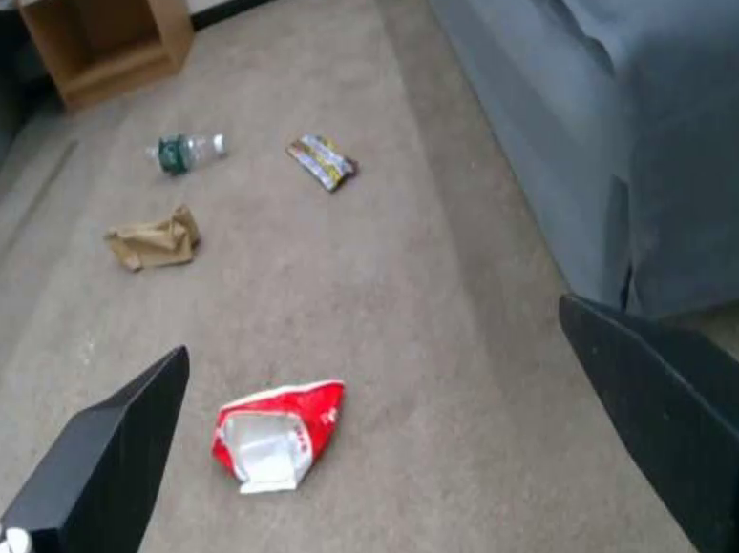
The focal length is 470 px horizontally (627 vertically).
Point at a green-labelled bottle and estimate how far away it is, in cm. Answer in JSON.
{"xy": [185, 150], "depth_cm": 104.4}
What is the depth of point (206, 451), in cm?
58.2
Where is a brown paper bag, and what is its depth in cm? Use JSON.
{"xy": [156, 238], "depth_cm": 83.9}
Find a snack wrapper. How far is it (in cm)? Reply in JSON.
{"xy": [321, 161], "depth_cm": 92.1}
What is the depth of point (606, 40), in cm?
33.7
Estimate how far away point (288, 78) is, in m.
1.240
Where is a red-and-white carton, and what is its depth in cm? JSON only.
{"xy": [276, 433], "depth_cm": 52.9}
